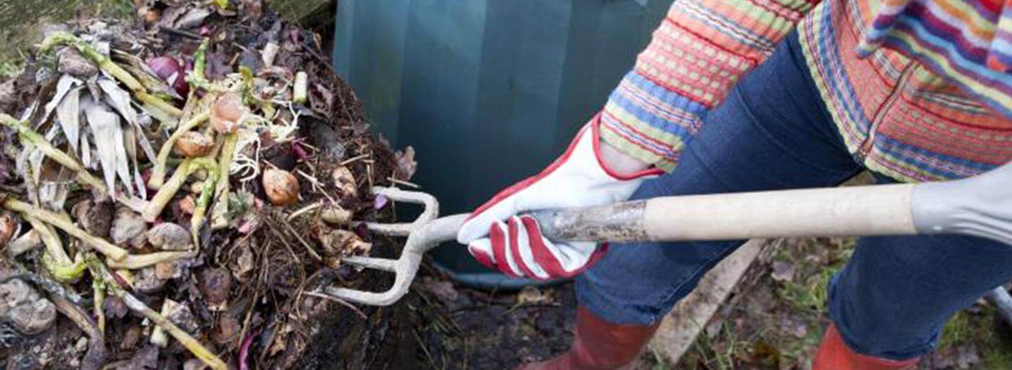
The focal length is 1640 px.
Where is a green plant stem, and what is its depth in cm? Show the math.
Pixel: (109, 69)
Edge pixels: (52, 34), (181, 115)
Span in the image = sqrt((181 - 52)^2 + (115 - 34)^2) = 152 px
Physical span: about 18.0 cm
Distance from the camera = focal length * physical span / span in the image = 1640 * 18.0 / 152 = 194.2 cm
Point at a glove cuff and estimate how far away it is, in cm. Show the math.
Pixel: (600, 160)
Edge pixels: (583, 129), (641, 177)
Span in the image = sqrt((641 - 583)^2 + (177 - 129)^2) = 75 px
Physical span: about 7.7 cm
Distance from the camera = focal length * physical span / span in the image = 1640 * 7.7 / 75 = 168.4 cm
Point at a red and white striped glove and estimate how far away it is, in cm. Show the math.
Pixel: (541, 193)
Edge pixels: (481, 261), (657, 168)
Span in the image = sqrt((657 - 481)^2 + (261 - 168)^2) = 199 px
Physical span: about 20.8 cm
Distance from the camera = focal length * physical span / span in the image = 1640 * 20.8 / 199 = 171.4 cm
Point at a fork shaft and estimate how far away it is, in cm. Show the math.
Pixel: (740, 215)
Edge pixels: (542, 224), (910, 209)
Span in the image = sqrt((910 - 542)^2 + (224 - 209)^2) = 368 px
Physical span: about 35.0 cm
Distance from the camera = focal length * physical span / span in the image = 1640 * 35.0 / 368 = 156.0 cm
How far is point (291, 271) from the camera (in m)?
1.93
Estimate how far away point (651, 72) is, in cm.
160.6
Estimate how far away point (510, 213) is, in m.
1.72
